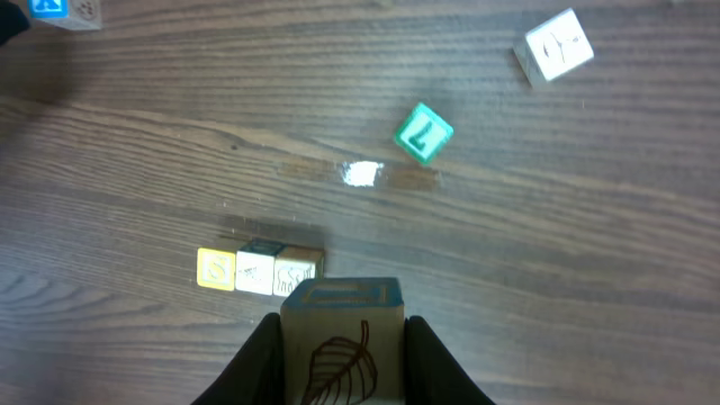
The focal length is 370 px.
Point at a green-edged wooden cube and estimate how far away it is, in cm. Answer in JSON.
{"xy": [423, 134], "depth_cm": 23.6}
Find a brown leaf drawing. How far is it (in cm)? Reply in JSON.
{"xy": [341, 359], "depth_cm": 8.2}
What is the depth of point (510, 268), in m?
0.273
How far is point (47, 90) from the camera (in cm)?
30.1
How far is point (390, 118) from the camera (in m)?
0.266
